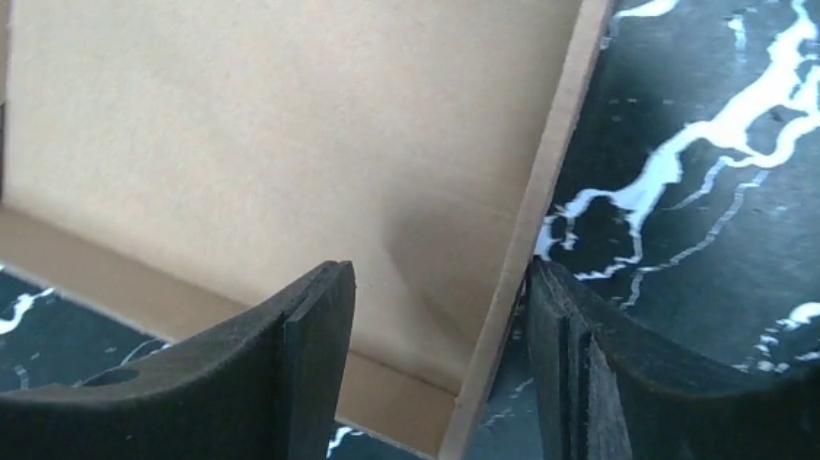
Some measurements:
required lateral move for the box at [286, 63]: left
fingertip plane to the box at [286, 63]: 6.0 cm
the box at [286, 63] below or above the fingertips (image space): above
